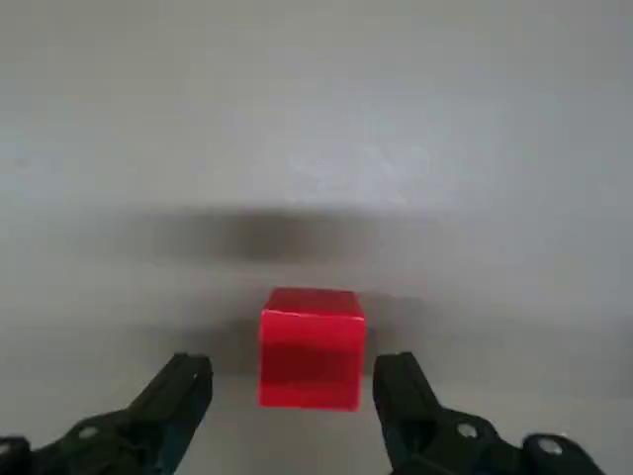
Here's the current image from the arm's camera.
Q: How far back from the lens is pixel (382, 222)? Measure in cm. Answer in a sentence.
A: It's 21.9 cm away.
Q: Tell me the distance between the camera and pixel (279, 423). Measure in cm. Answer in a sentence.
A: It's 23.2 cm away.
Q: What's the depth to pixel (460, 22)? Measure in cm. Tell me briefly.
A: Roughly 20.7 cm.
Q: Report the point-to-point distance between pixel (45, 405) and pixel (460, 22). Measure in cm. Answer in a sentence.
A: I get 32.7 cm.
Q: Distance of pixel (146, 195) from the lens? Measure in cm. Answer in a sentence.
A: The depth is 21.6 cm.
Q: How far is pixel (45, 405) from me, looking through this camera? Measure in cm. Answer in a sentence.
A: Its depth is about 23.0 cm.
Q: Is pixel (351, 281) nearer than 41 cm to the camera or not?
A: yes
Q: what is distance of pixel (98, 75) to the camera
Measure in cm. Tell me briefly.
A: 20.8 cm or so.
